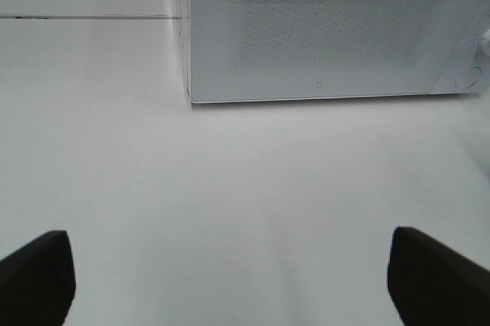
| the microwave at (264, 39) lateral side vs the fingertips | right |
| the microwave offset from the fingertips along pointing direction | 360 mm |
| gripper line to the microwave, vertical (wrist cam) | 35 mm up |
